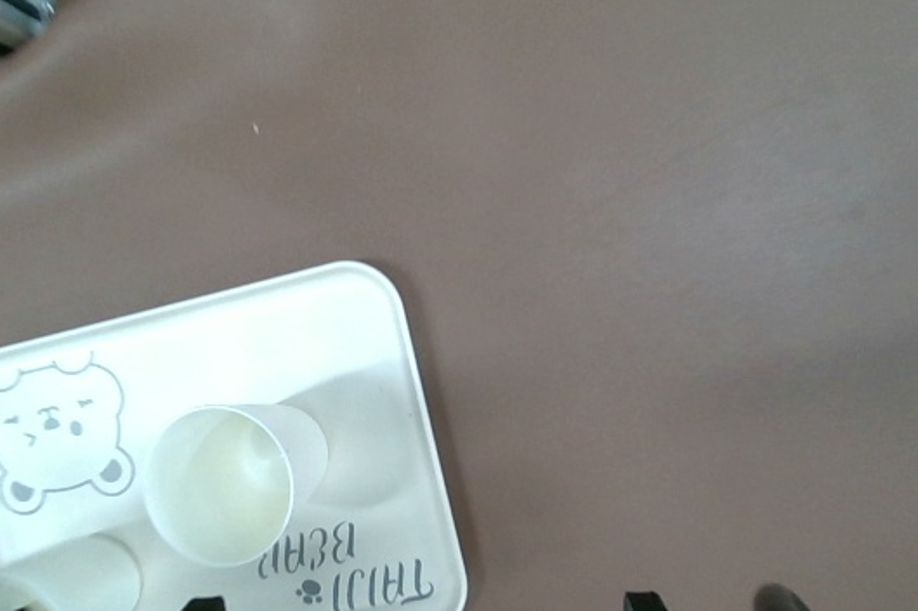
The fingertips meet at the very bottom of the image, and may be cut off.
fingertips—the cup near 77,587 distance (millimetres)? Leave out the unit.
290

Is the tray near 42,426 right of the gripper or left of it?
left

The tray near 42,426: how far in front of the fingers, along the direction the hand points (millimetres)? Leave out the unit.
255

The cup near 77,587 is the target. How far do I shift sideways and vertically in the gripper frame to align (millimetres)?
left 201, then down 86

